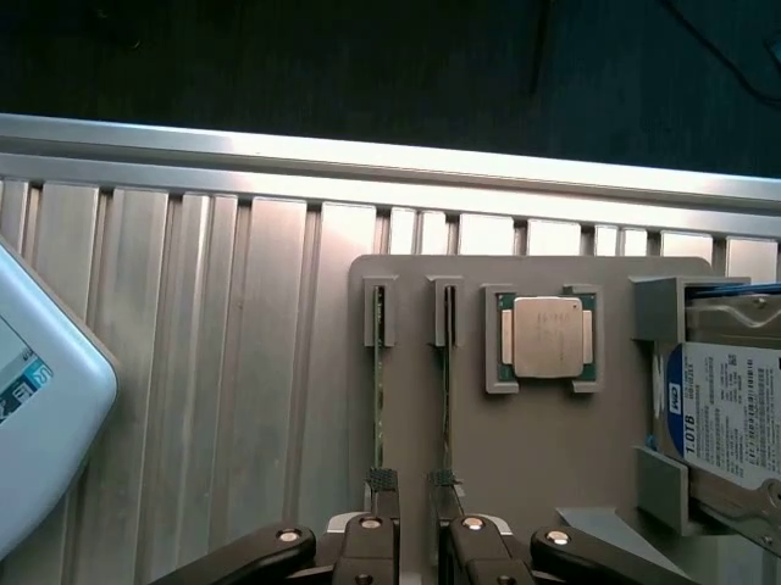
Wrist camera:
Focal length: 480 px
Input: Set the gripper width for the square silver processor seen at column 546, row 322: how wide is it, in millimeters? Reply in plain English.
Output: Width-wise, the square silver processor seen at column 546, row 322 comes in at 38 millimeters.
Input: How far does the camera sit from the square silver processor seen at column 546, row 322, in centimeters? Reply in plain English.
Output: From where the picture was taken, the square silver processor seen at column 546, row 322 is about 25.5 centimeters away.
